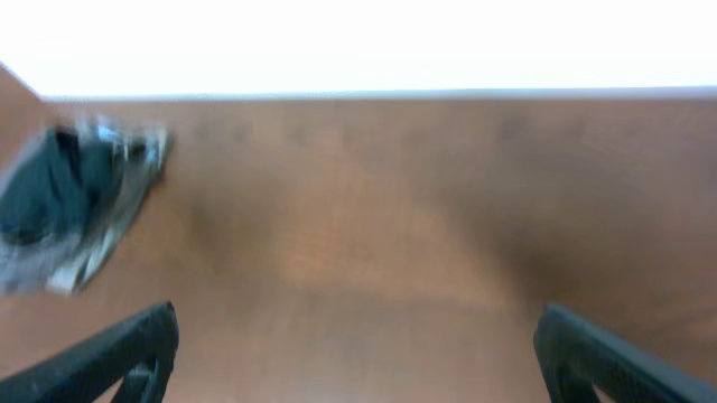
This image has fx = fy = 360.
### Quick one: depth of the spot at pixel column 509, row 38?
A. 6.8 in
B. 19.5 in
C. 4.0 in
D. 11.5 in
B

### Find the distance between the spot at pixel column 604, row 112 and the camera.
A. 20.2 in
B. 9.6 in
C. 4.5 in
A

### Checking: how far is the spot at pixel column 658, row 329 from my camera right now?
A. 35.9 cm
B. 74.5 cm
A

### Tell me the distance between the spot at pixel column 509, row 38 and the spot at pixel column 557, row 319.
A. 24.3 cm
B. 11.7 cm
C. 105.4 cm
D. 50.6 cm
D

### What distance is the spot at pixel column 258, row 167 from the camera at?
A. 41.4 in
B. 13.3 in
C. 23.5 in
C

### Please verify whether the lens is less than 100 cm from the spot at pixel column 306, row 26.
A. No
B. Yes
B

